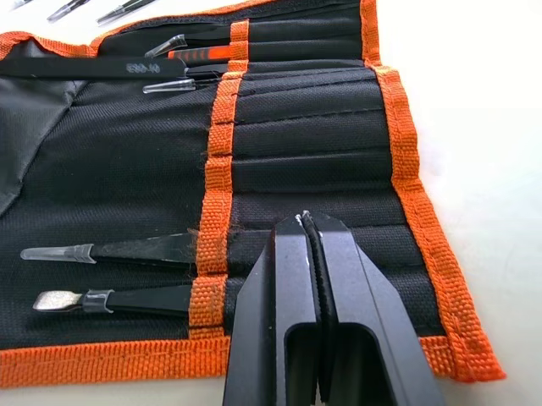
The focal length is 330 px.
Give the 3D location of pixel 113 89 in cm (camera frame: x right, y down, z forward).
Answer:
(-7.7, -5.5, 16.4)

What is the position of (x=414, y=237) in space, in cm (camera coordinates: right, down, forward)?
(4.4, 1.2, 10.2)

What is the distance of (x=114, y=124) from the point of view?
140mm

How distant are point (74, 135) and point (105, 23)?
0.141 meters

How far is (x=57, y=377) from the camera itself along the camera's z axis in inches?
3.57

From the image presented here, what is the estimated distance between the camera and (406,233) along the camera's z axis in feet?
0.338

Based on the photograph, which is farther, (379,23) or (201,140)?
(379,23)

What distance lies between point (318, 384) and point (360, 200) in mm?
64

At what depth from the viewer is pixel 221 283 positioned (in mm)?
96

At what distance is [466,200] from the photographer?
0.101 m

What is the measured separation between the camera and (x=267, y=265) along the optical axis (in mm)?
76

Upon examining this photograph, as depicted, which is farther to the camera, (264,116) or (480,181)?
(264,116)

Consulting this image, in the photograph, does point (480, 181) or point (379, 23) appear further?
point (379, 23)

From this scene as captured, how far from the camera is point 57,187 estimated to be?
12.9 centimetres

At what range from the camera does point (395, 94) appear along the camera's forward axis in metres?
0.129

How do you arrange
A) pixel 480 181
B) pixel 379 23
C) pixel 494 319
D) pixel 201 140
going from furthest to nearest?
pixel 379 23 → pixel 201 140 → pixel 480 181 → pixel 494 319

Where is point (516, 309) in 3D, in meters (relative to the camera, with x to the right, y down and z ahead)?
(0.062, 0.028, 0.083)

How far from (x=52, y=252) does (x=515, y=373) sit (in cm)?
13.7

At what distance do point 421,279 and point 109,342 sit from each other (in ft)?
0.295

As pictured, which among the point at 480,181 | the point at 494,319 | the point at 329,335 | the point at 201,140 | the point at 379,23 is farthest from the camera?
the point at 379,23

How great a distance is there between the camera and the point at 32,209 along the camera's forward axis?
0.414 ft

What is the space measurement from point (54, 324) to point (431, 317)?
10.8 centimetres

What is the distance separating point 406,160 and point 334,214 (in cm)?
3.3
